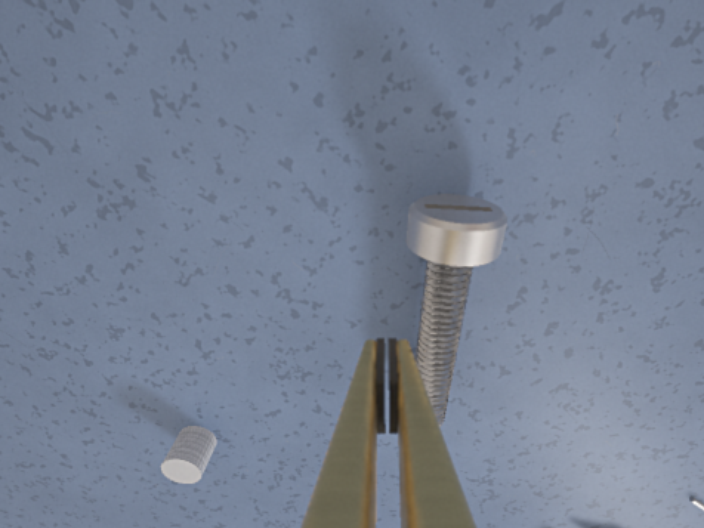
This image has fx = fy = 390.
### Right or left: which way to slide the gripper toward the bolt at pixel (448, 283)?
right

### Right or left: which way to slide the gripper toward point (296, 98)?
left

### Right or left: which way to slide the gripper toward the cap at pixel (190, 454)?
left

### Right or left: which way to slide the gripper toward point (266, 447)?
left

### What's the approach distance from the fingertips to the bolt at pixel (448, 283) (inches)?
1.3 in

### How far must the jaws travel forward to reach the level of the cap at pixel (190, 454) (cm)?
4.2 cm

